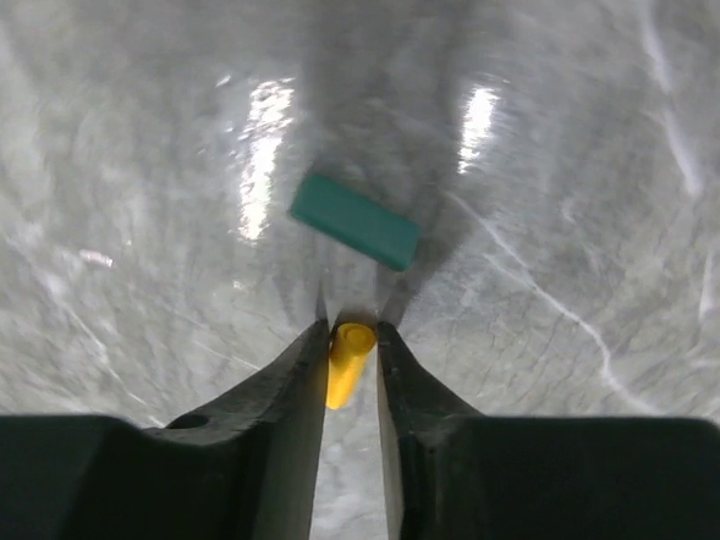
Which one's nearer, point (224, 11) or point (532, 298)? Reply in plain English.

Point (224, 11), it seems.

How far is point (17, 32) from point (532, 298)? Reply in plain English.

Around 135mm.

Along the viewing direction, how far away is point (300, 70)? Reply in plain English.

Looks like 98mm.

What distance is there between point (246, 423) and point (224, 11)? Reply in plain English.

75mm or so.

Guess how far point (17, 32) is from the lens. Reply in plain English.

Roughly 96mm.

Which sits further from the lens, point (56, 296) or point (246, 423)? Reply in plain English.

Point (56, 296), by depth.

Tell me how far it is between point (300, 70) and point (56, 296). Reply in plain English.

Best guess: 107mm.

